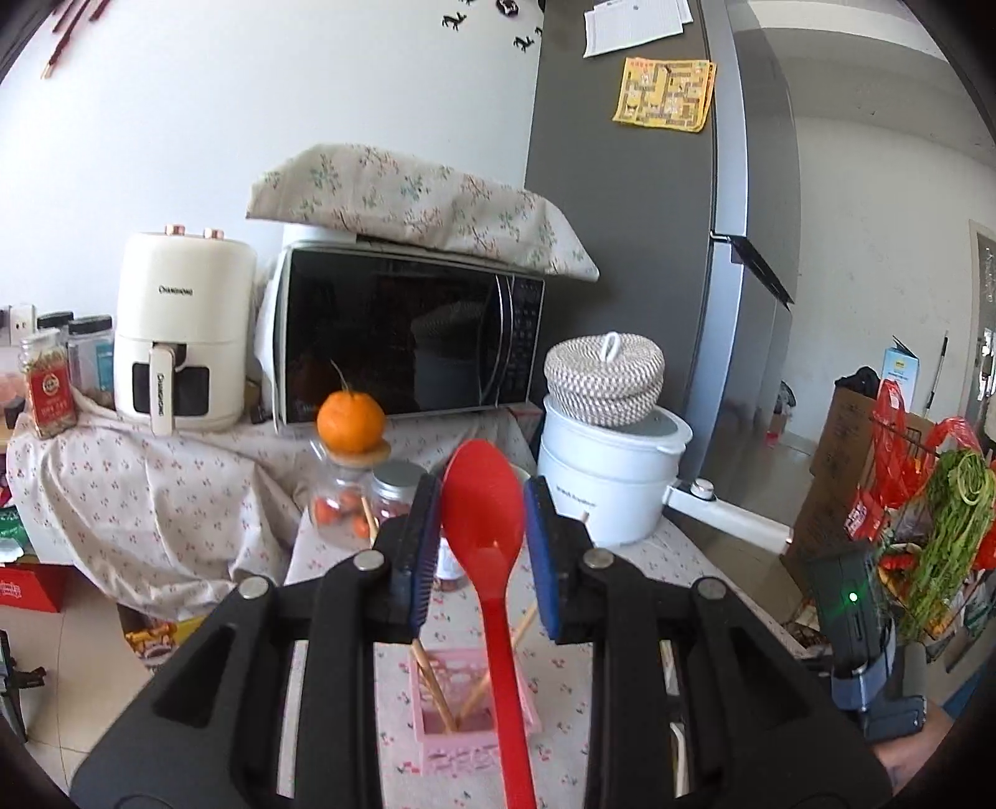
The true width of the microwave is 10 inches.
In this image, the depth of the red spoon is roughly 5 inches.
